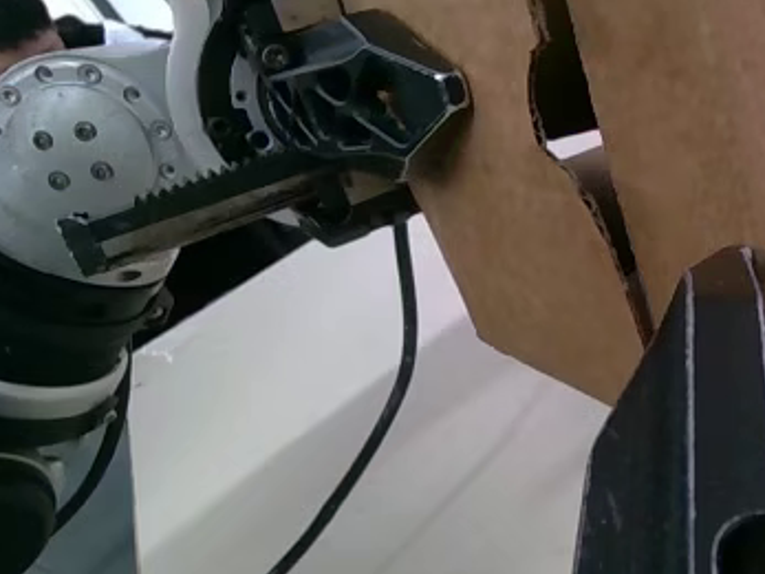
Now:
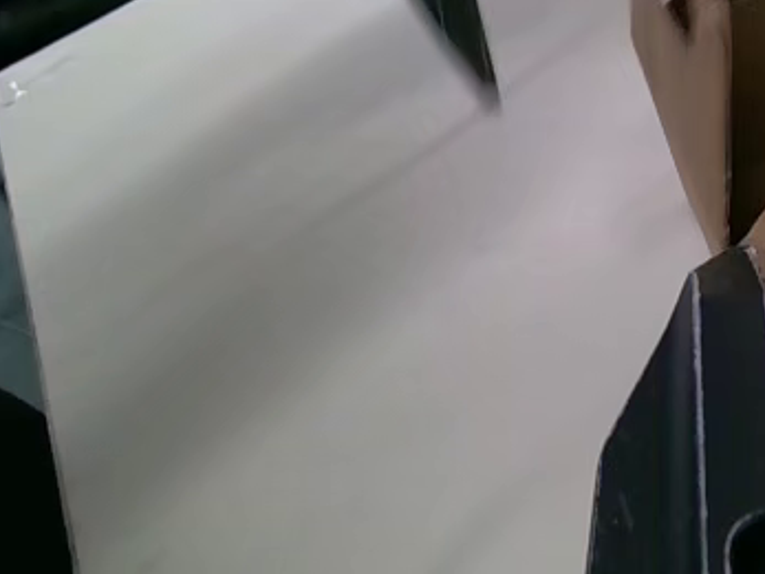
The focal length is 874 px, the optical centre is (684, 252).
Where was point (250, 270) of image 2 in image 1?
[363, 566]
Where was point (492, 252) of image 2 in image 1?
hidden
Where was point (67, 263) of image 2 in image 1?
[194, 557]
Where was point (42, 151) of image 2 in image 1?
[175, 433]
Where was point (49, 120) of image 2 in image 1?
[181, 400]
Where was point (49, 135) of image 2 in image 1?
[181, 416]
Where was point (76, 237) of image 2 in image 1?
[202, 528]
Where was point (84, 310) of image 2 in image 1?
out of view
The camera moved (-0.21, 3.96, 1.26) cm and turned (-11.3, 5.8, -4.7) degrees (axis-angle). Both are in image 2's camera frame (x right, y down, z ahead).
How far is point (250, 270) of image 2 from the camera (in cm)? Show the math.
Same point in image 1: (363, 566)
Lens distortion: small
Without the rotation = (363, 566) rotated by (11.3, -5.8, 4.7) degrees = (258, 361)
Parallax in y = 361 − 270 = 91 px
Pixels from centre = 361 − 252 = 109 px
Depth = (focal length × move down − pixels from centre × move ahead) ÷ parallax = (874 × 3.96 − 109 × 1.26) ÷ 91 = (3461.04 − 137.34) ÷ 91 = 3323.7 ÷ 91 = 36.5 cm
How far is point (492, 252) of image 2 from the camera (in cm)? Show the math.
Same point in image 1: hidden, so can't triangulate
Depth ≈ 31.6 cm
